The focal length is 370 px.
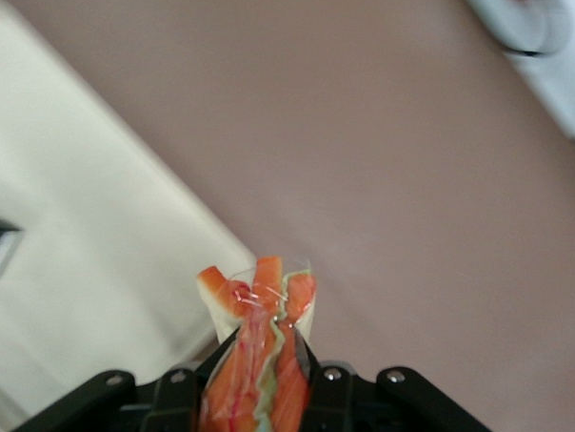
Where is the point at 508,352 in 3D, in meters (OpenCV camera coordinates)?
(0.241, 0.148, 0.391)

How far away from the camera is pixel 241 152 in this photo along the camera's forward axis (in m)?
0.374

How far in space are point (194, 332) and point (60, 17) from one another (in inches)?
13.24

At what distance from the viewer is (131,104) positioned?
0.364m

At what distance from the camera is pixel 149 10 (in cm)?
37.0

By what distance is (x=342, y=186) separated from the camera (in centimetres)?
38.3

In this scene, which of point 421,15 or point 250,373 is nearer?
point 250,373

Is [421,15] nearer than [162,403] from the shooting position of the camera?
No

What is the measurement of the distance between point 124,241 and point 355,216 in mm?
232

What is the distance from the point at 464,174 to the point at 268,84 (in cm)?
23.2

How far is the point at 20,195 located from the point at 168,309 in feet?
0.583

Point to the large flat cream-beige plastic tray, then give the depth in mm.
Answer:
[70, 255], 352 mm

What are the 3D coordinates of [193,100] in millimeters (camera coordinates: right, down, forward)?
(-94, -116, 371)

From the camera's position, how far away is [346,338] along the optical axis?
1.232ft

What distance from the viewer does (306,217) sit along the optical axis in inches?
14.88

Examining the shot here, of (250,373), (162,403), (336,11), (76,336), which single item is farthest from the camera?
(336,11)

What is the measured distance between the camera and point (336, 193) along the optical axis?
1.254ft

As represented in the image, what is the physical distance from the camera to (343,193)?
1.257ft
